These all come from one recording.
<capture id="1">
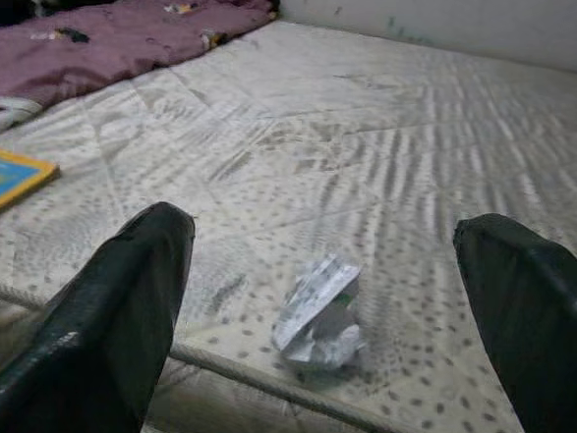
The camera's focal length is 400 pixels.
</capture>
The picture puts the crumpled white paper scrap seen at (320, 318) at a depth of 285mm.
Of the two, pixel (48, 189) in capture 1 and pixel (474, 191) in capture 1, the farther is pixel (474, 191) in capture 1.
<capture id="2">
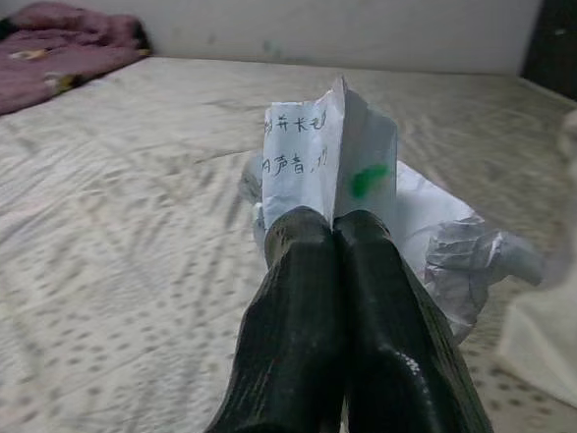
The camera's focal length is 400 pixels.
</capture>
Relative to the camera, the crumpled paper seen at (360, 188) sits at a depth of 117mm.
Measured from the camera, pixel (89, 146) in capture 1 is 564mm away.
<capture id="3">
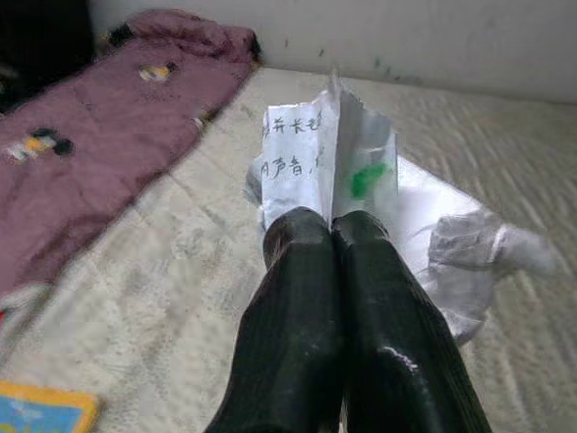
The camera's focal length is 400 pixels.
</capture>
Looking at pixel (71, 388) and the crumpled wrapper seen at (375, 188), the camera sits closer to the crumpled wrapper seen at (375, 188).
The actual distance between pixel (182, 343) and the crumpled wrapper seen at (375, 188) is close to 442mm.
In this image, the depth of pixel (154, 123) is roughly 902mm.
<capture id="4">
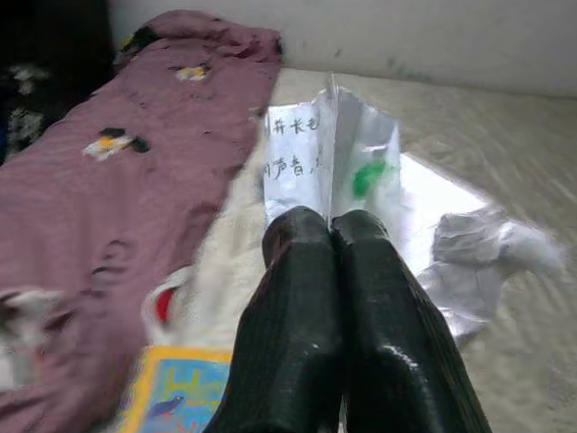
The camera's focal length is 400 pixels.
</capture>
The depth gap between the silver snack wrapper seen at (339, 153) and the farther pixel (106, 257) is 450mm.
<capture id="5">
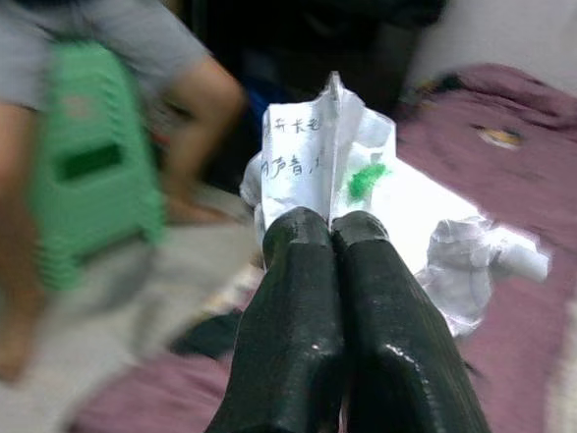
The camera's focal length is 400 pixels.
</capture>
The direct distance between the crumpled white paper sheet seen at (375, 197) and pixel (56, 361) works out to 983mm.
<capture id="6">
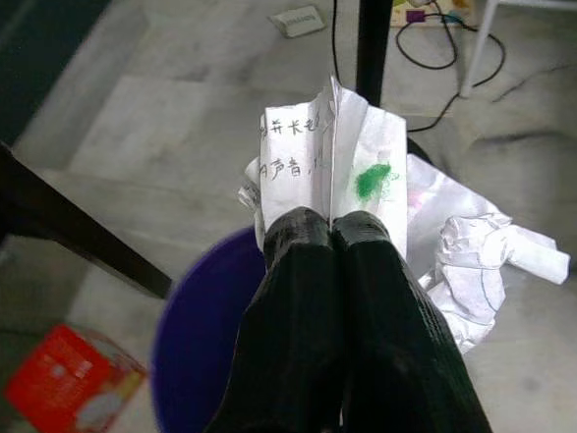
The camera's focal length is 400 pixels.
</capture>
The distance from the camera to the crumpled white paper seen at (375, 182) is 127mm.
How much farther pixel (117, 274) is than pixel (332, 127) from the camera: 499mm.
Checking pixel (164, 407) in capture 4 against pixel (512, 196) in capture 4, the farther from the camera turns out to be pixel (512, 196) in capture 4.
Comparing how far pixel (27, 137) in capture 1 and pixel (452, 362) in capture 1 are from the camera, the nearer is pixel (452, 362) in capture 1.
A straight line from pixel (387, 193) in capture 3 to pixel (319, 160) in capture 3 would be 23mm long.
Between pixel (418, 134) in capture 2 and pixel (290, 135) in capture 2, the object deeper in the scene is pixel (418, 134) in capture 2.
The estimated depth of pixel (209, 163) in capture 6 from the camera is 854mm.
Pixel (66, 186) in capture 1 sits 481mm from the camera.
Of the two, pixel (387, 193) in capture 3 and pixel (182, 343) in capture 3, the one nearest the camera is pixel (387, 193) in capture 3.
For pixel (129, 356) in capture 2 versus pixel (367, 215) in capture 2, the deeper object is pixel (129, 356) in capture 2.
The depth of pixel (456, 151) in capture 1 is 659mm.
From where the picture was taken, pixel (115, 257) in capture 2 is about 398mm away.
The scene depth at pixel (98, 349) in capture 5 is 911mm.
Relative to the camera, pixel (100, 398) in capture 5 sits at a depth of 389mm.
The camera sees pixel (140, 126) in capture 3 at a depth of 887mm.
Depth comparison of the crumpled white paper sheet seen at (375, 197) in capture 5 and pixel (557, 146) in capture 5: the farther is pixel (557, 146) in capture 5.
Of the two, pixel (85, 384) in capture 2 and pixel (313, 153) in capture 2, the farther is pixel (85, 384) in capture 2.
